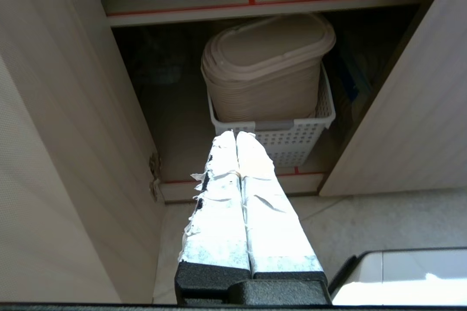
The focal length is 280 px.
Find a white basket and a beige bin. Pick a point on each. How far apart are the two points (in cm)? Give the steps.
White basket: at (287, 137), depth ≈ 61.6 cm
Beige bin: at (262, 55), depth ≈ 49.3 cm
Offset across the image ≈ 15.6 cm
Depth offset = 61.6 − 49.3 = 12.3 cm
Straight-line distance = √(offset across the image² + depth offset²) = √(15.6² + 12.3²) = 19.9 cm
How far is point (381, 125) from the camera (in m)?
0.481
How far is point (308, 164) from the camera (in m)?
0.727
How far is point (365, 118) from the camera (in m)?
0.466
